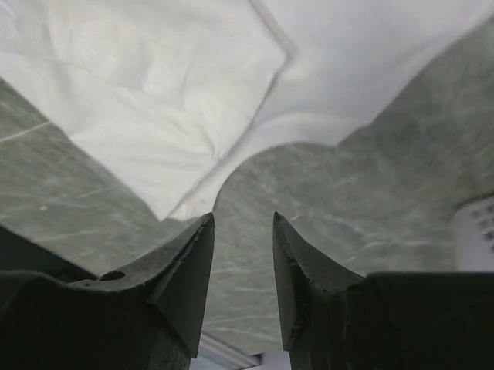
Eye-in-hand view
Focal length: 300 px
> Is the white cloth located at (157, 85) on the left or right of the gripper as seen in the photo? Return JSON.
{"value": "left"}
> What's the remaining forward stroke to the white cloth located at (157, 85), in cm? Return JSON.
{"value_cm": 11.0}
